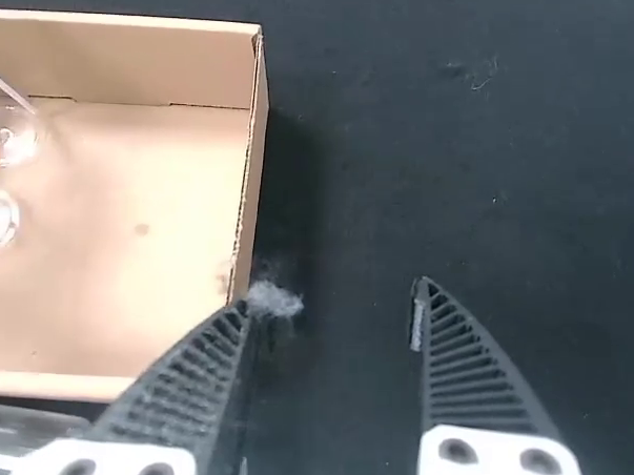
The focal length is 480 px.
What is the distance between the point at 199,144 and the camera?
0.238 meters

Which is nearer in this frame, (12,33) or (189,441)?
(189,441)

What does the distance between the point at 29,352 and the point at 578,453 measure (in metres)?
0.225

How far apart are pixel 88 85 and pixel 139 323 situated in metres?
0.122

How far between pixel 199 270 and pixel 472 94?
16.6 cm

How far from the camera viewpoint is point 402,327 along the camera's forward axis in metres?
0.206

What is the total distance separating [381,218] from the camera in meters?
0.225

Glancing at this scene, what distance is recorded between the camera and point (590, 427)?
0.190 m

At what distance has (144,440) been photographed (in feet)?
0.269

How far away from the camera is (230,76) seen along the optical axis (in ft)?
0.726

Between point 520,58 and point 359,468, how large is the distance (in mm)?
222

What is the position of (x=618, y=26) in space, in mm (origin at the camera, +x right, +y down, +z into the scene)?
(170, -119, 268)

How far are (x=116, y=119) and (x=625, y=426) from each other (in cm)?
26.9

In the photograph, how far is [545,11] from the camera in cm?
27.2

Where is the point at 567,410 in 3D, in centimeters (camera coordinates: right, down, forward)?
(10.1, 7.0, 19.3)

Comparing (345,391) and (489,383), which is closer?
(489,383)

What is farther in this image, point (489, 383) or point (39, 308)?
point (39, 308)

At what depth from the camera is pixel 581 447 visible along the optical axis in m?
0.187

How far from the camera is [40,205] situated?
0.742ft

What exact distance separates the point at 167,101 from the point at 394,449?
0.194 metres

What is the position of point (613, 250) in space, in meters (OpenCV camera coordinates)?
(0.135, 0.006, 0.217)
